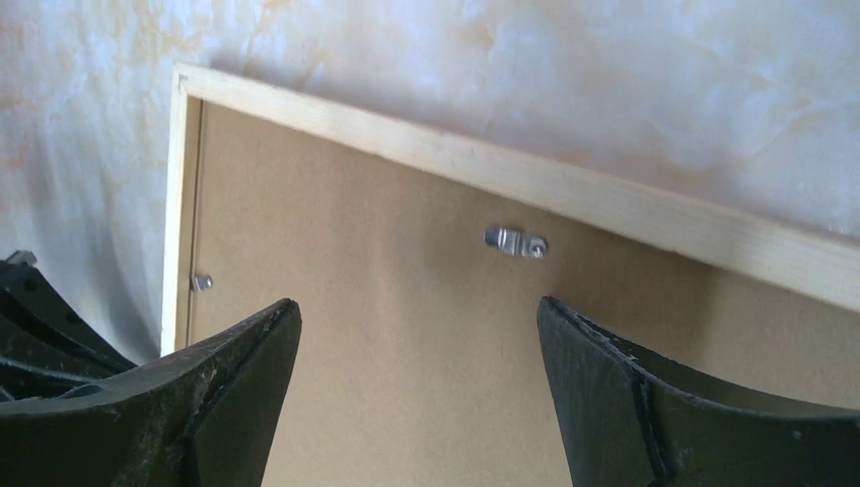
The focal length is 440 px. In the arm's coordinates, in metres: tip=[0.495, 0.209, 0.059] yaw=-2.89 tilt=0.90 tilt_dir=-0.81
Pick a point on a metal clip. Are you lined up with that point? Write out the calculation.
Metal clip: at (523, 244)
Spot straight below the gripper: (461, 289)
Offset right in the image ≈ 0.026 m
Offset up in the image ≈ 0.019 m
Image right, in the arm's axes = (cos(yaw), sin(yaw)) = (cos(-2.89), sin(-2.89)) = (-0.969, -0.249)
Image up, in the arm's axes = (-sin(yaw), cos(yaw)) = (0.249, -0.969)
Move = offset right × image right + offset up × image up = 0.026 × (-0.969, -0.249) + 0.019 × (0.249, -0.969) = (-0.020, -0.025) m
Goal = tip + move = (0.495, 0.209) + (-0.020, -0.025) = (0.475, 0.184) m
Length of the move = √((-0.020)² + (-0.025)²) = 0.032 m
Lined up (within 0.02 m)? 0.032 ≥ 0.02, so no
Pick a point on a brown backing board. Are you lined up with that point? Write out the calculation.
Brown backing board: at (345, 232)
Spot straight below the gripper: (461, 289)
Offset right in the image ≈ -0.060 m
Offset up in the image ≈ 0.020 m
Image right, in the arm's axes = (cos(yaw), sin(yaw)) = (cos(-2.89), sin(-2.89)) = (-0.969, -0.249)
Image up, in the arm's axes = (-sin(yaw), cos(yaw)) = (0.249, -0.969)
Move = offset right × image right + offset up × image up = -0.060 × (-0.969, -0.249) + 0.020 × (0.249, -0.969) = (0.063, -0.004) m
Goal = tip + move = (0.495, 0.209) + (0.063, -0.004) = (0.558, 0.205) m
Length of the move = √(0.063² + (-0.004)²) = 0.063 m
Lined up (within 0.02 m)? 0.063 ≥ 0.02, so no
